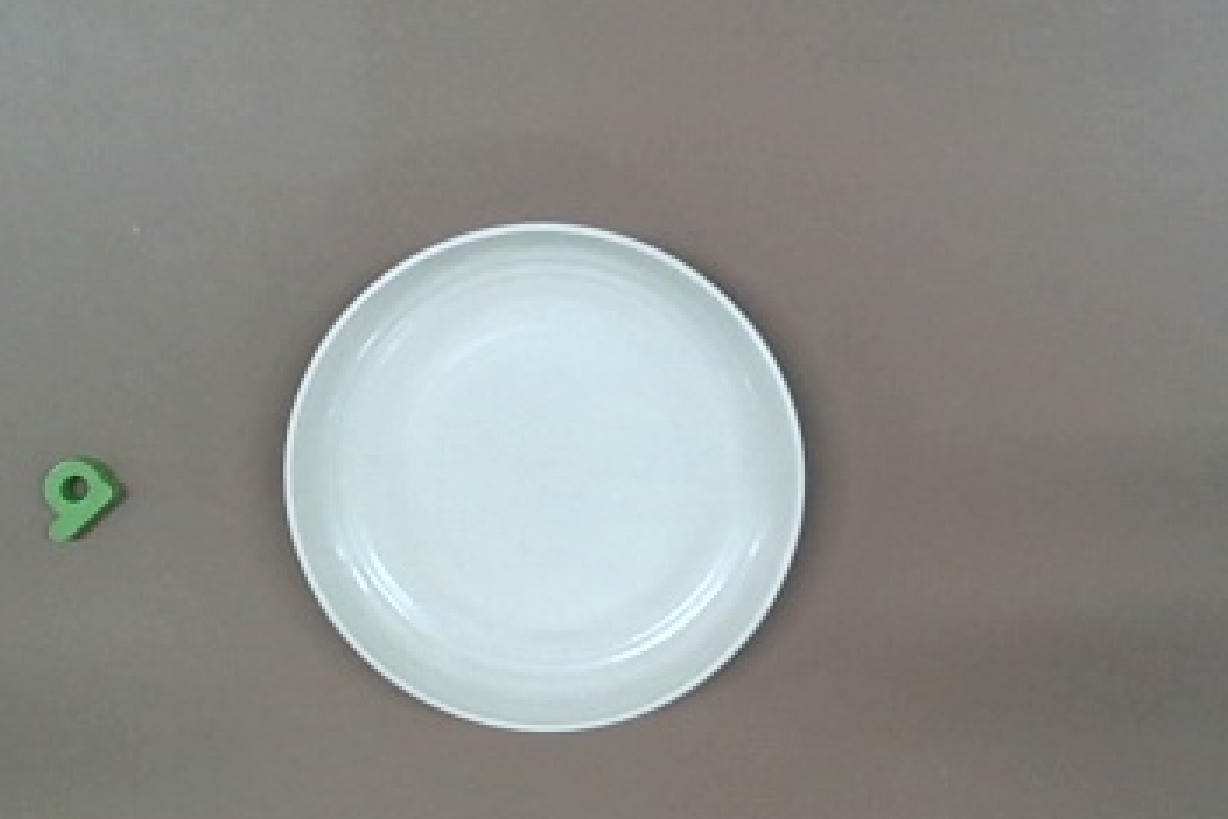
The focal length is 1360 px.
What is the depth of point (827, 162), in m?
0.53
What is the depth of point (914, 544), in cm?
54.8
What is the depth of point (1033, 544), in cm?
54.9
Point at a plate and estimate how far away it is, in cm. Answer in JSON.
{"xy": [544, 449], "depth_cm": 53.7}
